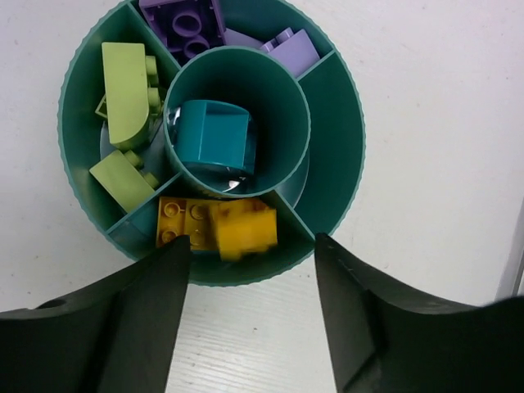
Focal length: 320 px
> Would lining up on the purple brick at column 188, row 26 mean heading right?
No
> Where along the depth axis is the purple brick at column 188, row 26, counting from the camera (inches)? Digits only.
6.0
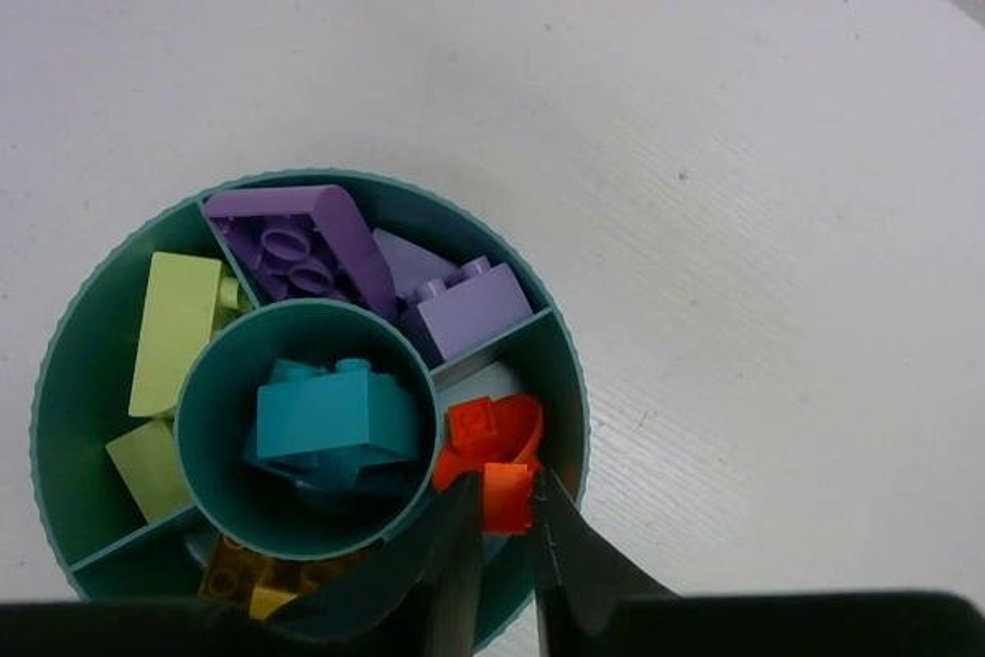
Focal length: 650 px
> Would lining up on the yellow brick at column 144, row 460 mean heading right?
No
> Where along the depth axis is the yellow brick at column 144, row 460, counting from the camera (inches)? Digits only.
8.0
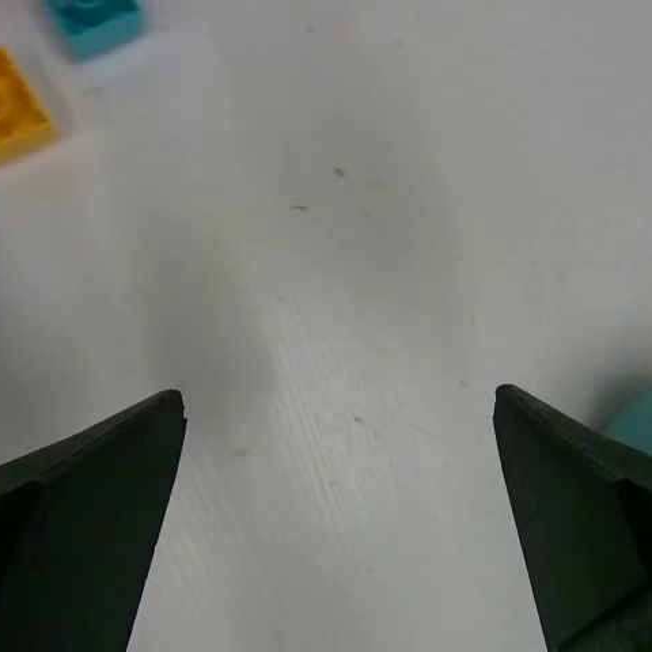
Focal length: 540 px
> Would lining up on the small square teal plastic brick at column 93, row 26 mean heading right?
No
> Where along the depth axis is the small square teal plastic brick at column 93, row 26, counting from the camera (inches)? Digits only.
8.2
